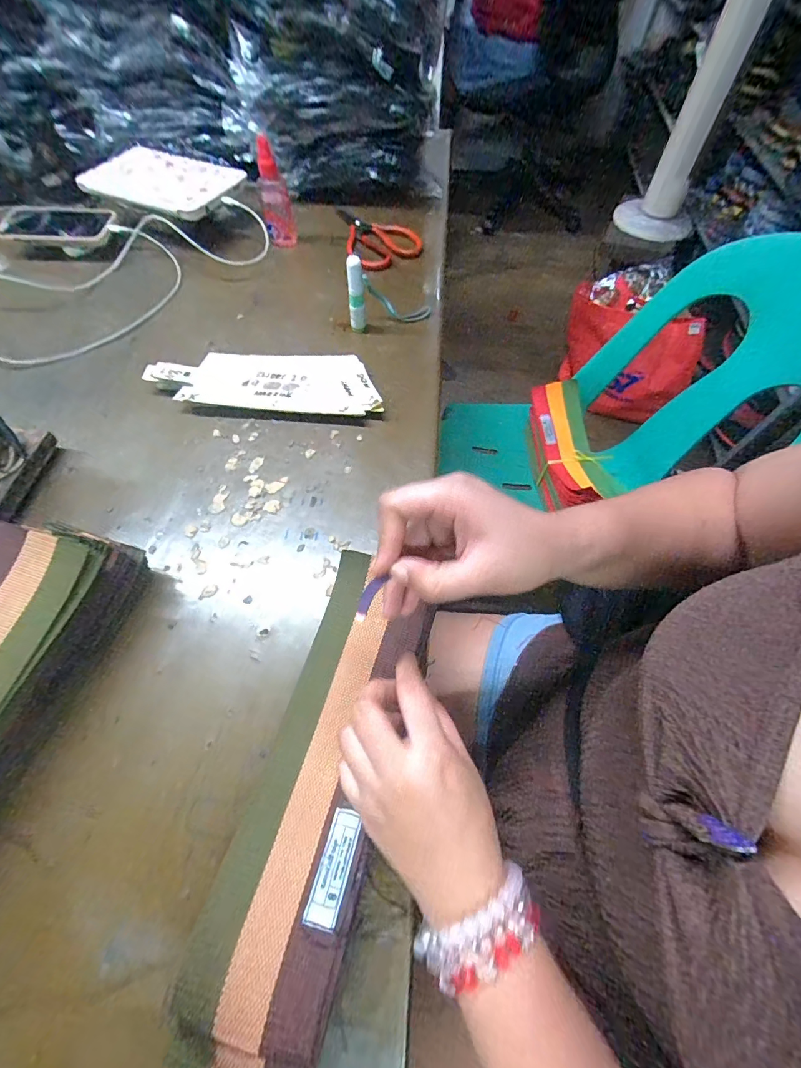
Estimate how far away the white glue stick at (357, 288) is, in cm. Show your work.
Edges: (354, 254), (359, 332)
Actual size ≈ 9.3 cm
Size in pixels = √((359 − 354)² + (332 − 254)²) = 78 px
Focal length ≈ 400 px
Depth = focal length × actual size ÷ size in pixels = 400 × 9.3 ÷ 78 = 47.7 cm
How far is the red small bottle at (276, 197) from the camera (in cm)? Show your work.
Edges: (260, 133), (285, 247)
Actual size ≈ 16.1 cm
Size in pixels = √((285 − 260)² + (247 − 133)²) = 117 px
Depth = focal length × actual size ÷ size in pixels = 400 × 16.1 ÷ 117 = 55.0 cm
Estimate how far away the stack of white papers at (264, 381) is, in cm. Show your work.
Edges: (143, 379), (375, 386)
Actual size ≈ 26.1 cm
Size in pixels = √((375 − 143)² + (386 − 379)²) = 232 px
Depth = focal length × actual size ÷ size in pixels = 400 × 26.1 ÷ 232 = 45.0 cm
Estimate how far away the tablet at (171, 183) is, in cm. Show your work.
Edges: (76, 182), (246, 173)
Actual size ≈ 24.4 cm
Size in pixels = √((246 − 76)² + (182 − 173)²) = 170 px
Depth = focal length × actual size ÷ size in pixels = 400 × 24.4 ÷ 170 = 57.4 cm
